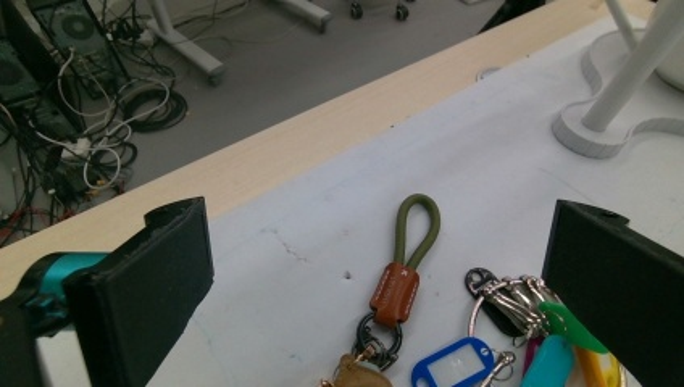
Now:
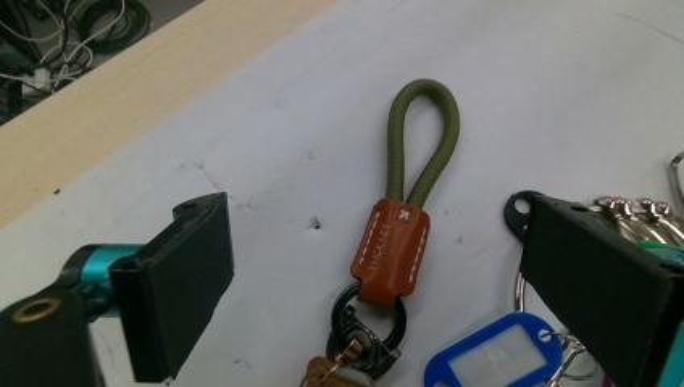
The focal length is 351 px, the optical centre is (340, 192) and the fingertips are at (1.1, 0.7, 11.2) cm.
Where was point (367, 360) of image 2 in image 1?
[376, 360]
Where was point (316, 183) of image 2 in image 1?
[349, 250]
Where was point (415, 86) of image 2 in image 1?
[414, 197]
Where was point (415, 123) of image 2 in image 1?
[413, 220]
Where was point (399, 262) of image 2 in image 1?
[400, 300]
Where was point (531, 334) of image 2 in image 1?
[476, 350]
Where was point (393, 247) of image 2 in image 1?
[397, 291]
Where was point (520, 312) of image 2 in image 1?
[471, 336]
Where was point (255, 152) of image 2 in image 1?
[311, 227]
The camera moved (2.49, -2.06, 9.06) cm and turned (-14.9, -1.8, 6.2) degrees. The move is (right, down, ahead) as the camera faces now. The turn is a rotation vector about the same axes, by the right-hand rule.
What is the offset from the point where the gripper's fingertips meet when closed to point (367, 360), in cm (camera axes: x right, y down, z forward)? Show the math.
In image 1: (376, 360)
Lens distortion: small
With the camera's turn undone = (376, 360) rotated by (14.9, 1.8, -6.2) degrees = (396, 254)
Disparity in y = 254 - 360 = -106 px
Pixels from centre = 254 - 192 = 62 px
Depth = (focal length * move down - pixels from centre * move ahead) / disparity = (351 * (-2.06) - 62 * 9.06) / (-106) = (-723.06 - 561.72) / (-106) = -1284.78 / (-106) = 12.1 cm
Right of the camera = (x - centre x) * depth / focal length = (367 - 340) * 12.1 / 351 = 0.9 cm
Down from the camera = (y - centre y) * depth / focal length = (360 - 192) * 12.1 / 351 = 5.8 cm
Offset = (right, down, depth) - fingertips = (0.9, 5.8, 12.1) - (1.1, 0.7, 11.2) = (-0.2, 5.1, 0.9) cm
Between the fingers? no
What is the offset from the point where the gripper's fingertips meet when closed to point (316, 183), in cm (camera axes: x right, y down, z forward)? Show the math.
In image 1: (349, 250)
Lens distortion: small
With the camera's turn undone = (349, 250) rotated by (14.9, 1.8, -6.2) degrees = (361, 156)
Disparity in x = 361 - 316 = 45 px
Pixels from centre = 361 - 340 = 21 px
Depth = (focal length * move right - pixels from centre * move ahead) / disparity = (351 * 2.49 - 21 * 9.06) / 45 = (873.99 - 190.26) / 45 = 683.73 / 45 = 15.2 cm
Right of the camera = (x - centre x) * depth / focal length = (316 - 340) * 15.2 / 351 = -1.0 cm
Down from the camera = (y - centre y) * depth / focal length = (183 - 192) * 15.2 / 351 = -0.4 cm
Offset = (right, down, depth) - fingertips = (-1.0, -0.4, 15.2) - (1.1, 0.7, 11.2) = (-2.1, -1.1, 4.0) cm
Between the fingers? no
